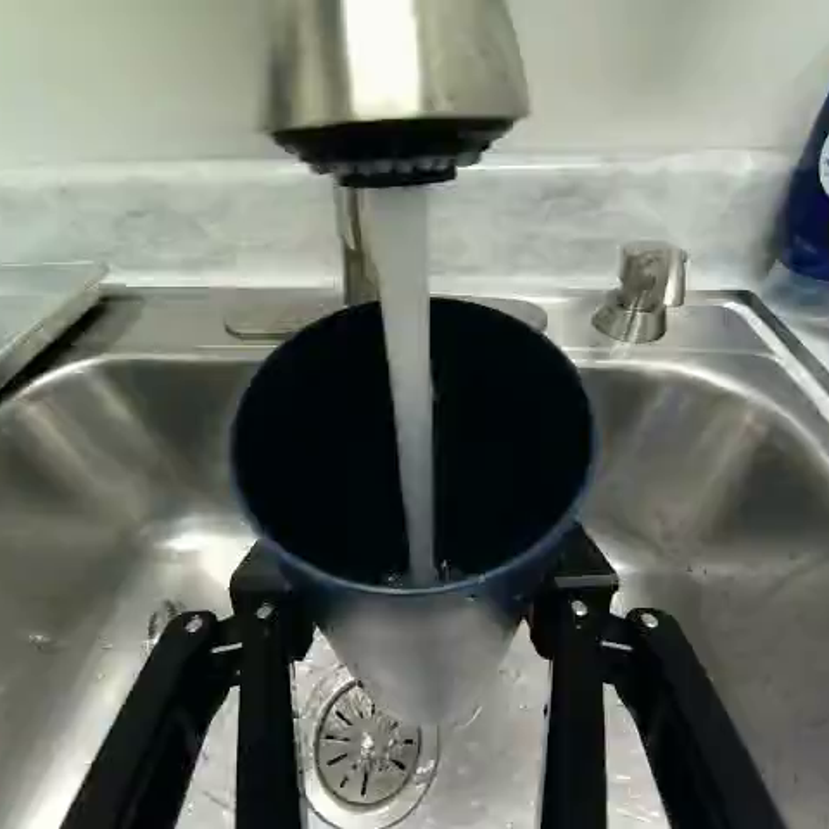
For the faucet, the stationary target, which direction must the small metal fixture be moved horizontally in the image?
Left.
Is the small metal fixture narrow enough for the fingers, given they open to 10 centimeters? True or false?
True.
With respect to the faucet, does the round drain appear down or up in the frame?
Down.
